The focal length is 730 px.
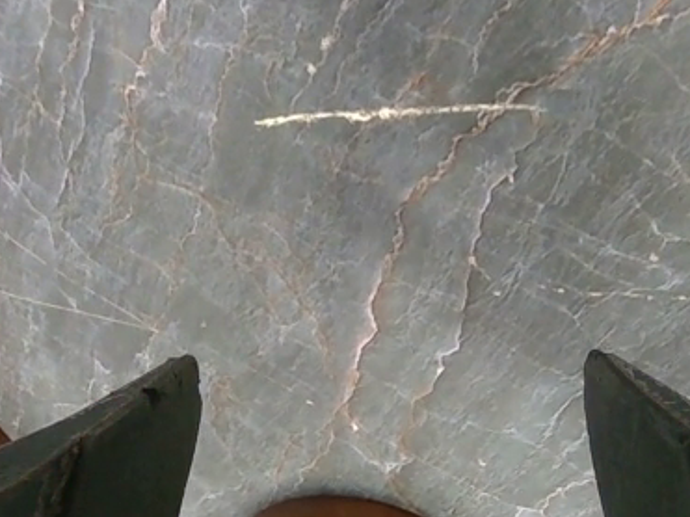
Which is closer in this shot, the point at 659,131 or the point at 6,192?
the point at 659,131

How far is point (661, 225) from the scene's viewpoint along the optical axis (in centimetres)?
15.3

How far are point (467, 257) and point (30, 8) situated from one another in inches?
5.03

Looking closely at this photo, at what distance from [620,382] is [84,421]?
8.7 cm

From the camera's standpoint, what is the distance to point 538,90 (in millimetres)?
152

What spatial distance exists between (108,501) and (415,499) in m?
0.12

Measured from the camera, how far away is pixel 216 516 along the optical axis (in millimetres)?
242

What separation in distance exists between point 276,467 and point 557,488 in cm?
8.5

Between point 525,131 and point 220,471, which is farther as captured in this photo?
point 220,471

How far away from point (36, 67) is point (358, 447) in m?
0.14

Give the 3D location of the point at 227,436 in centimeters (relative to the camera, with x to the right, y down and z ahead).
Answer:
(-3.6, 5.5, 22.6)

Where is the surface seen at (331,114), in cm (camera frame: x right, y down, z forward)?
(-0.3, -3.4, 17.2)

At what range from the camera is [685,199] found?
0.15 metres

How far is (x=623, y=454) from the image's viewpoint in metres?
0.12

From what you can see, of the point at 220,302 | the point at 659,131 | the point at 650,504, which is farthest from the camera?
the point at 220,302

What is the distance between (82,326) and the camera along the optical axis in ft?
0.76

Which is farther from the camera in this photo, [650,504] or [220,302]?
[220,302]

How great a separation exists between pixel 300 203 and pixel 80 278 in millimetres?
80

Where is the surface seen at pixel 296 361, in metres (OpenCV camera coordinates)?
(-0.013, 0.029, 0.204)

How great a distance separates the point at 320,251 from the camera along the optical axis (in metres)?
0.19

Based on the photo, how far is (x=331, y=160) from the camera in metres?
0.18

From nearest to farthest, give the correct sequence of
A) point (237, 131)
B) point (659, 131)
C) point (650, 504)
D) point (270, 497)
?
point (650, 504)
point (659, 131)
point (237, 131)
point (270, 497)

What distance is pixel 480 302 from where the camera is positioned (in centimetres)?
17.6
